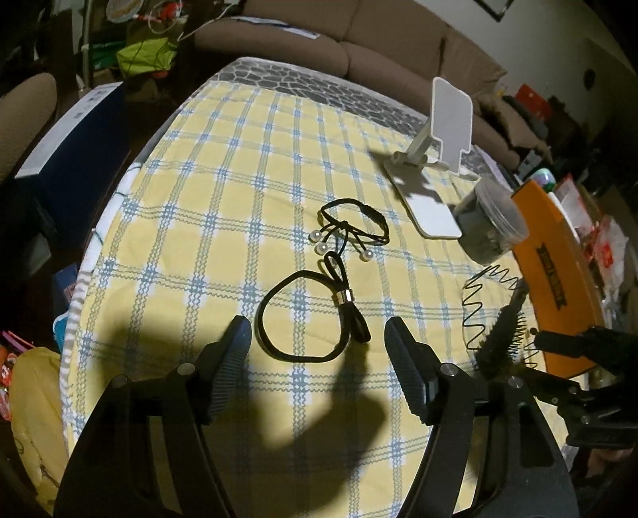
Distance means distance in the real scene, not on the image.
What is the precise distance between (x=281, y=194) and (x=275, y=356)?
11.2 cm

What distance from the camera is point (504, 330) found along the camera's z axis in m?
0.184

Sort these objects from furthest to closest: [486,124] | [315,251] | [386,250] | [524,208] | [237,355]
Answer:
[486,124]
[524,208]
[386,250]
[315,251]
[237,355]

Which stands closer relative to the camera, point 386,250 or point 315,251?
point 315,251

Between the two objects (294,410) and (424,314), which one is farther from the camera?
(424,314)

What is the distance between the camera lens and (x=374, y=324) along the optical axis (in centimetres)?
14.5

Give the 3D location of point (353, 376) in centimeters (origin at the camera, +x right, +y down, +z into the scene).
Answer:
(2.0, 6.6, 12.5)

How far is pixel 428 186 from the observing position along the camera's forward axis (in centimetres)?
25.2

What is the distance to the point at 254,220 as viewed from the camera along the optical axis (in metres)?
0.155

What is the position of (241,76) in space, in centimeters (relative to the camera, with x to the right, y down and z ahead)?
(-11.0, -26.2, 27.6)

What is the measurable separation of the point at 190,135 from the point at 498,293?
0.346m

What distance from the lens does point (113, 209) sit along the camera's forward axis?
11.9cm

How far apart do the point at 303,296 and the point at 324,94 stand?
0.330m

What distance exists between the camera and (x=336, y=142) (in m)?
0.244

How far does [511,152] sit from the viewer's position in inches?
40.19

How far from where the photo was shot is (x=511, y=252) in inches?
11.33

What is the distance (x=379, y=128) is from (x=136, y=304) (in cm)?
34.7

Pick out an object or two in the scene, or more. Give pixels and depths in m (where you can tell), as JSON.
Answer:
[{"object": "metal clasp", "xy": [343, 297], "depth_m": 0.144}, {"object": "blue box", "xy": [76, 148]}]
